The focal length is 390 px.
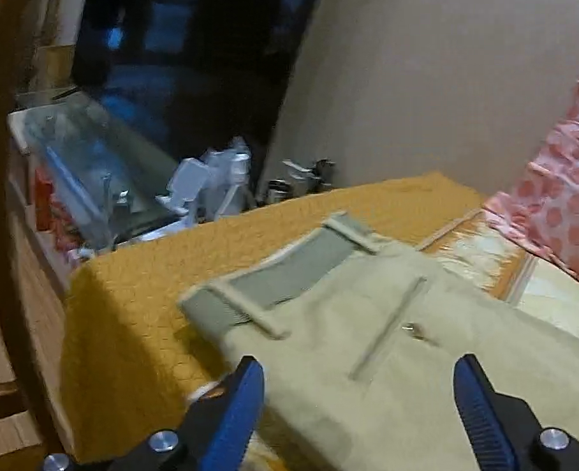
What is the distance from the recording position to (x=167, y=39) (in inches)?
35.88

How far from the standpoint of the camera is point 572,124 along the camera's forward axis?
492 millimetres

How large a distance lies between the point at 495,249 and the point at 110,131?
4.207 ft

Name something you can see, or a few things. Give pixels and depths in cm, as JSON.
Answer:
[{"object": "beige cotton pants", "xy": [426, 362], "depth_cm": 21.2}, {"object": "small button", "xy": [414, 327], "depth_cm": 23.8}, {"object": "mustard-yellow quilted bedspread", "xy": [138, 310], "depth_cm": 21.7}, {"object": "grey-lined waistband", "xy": [271, 279], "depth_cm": 24.6}]

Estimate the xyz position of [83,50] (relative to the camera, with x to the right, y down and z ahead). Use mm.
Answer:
(-887, -766, 1338)

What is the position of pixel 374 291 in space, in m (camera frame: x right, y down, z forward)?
(0.057, 0.038, 0.260)

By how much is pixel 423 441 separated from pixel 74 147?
1.310 meters

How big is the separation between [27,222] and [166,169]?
778mm

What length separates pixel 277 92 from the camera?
2.299 feet

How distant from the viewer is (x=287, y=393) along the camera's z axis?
162mm

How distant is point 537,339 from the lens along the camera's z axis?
0.264 m

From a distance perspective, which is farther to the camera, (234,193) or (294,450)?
(234,193)

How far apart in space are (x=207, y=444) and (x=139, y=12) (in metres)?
1.271

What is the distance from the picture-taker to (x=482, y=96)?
61.4 cm

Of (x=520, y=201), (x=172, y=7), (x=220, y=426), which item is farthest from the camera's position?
(x=172, y=7)

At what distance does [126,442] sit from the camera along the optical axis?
0.862 feet

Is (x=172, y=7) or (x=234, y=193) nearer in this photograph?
(x=234, y=193)

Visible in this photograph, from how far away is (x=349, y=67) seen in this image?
78.5cm
